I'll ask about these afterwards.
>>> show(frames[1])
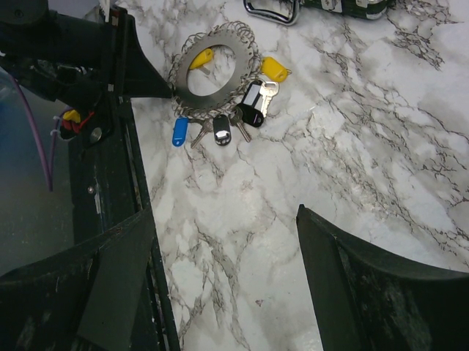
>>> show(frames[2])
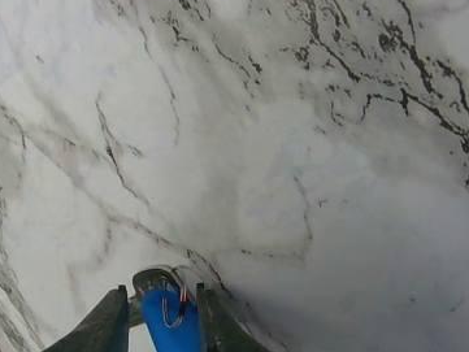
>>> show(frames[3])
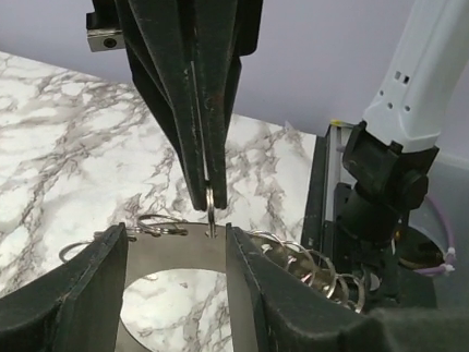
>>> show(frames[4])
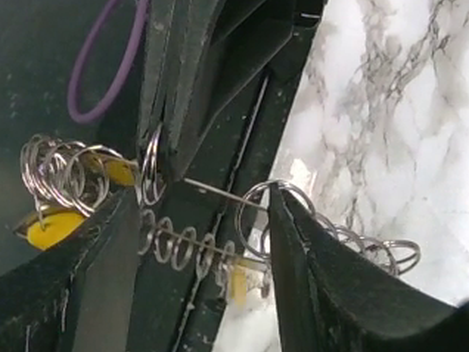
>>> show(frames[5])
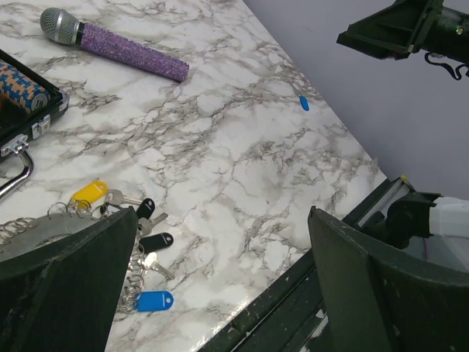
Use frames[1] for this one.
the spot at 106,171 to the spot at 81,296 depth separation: 38.6 centimeters.
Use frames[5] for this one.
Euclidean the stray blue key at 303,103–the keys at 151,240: 54.3 centimeters.
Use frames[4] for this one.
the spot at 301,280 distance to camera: 9.2 centimeters.
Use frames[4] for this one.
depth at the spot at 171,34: 14.7 centimeters.
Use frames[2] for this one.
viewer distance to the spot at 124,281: 16.6 centimeters.
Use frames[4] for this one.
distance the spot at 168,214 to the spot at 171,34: 31.8 centimeters.
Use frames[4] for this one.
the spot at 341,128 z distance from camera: 44.2 centimeters.
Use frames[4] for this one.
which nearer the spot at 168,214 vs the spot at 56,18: The spot at 168,214.
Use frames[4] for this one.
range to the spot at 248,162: 45.4 centimeters.
